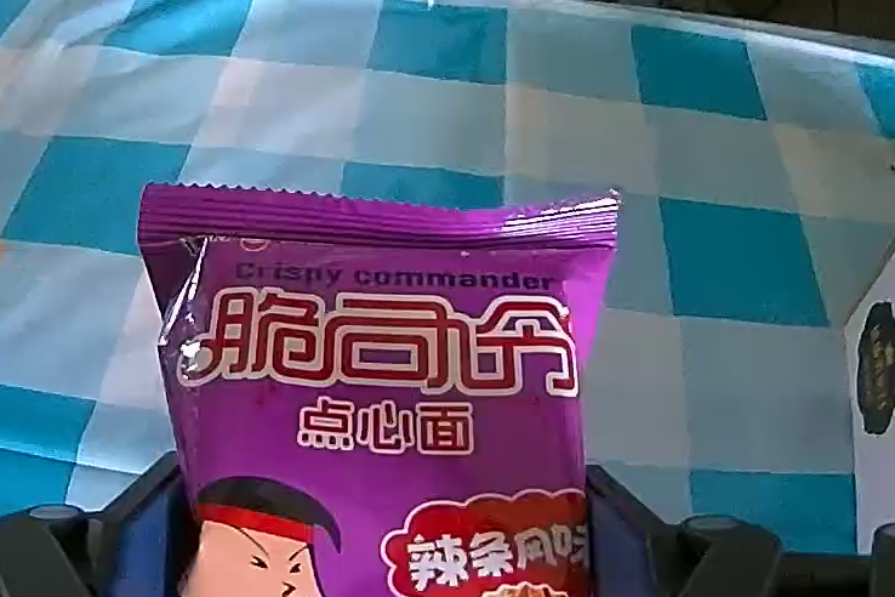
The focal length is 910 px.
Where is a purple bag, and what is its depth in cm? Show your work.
Location: (366, 368)
Endpoints: (178, 455), (583, 464)
Apparent span = sqrt((583 - 178)**2 + (464 - 455)**2) = 405 px
Actual span ~ 5.7 cm
Distance = focal length * actual span / apparent span = 910 * 5.7 / 405 = 12.8 cm
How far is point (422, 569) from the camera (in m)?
0.114
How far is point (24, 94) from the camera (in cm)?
34.5
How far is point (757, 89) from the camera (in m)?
0.367
